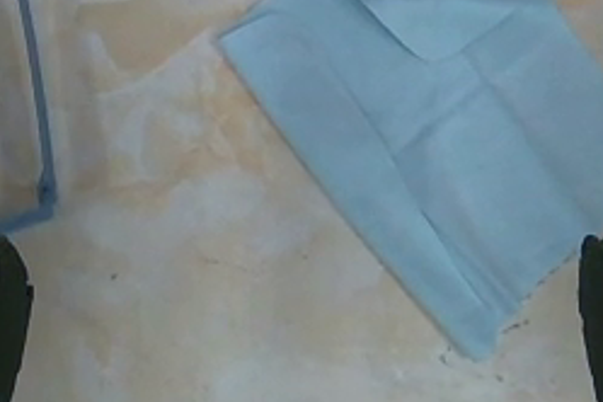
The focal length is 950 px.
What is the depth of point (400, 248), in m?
0.317
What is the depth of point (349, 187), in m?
0.317
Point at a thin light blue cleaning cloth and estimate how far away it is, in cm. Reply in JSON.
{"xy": [449, 110], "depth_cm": 32.7}
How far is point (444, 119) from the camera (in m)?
0.327
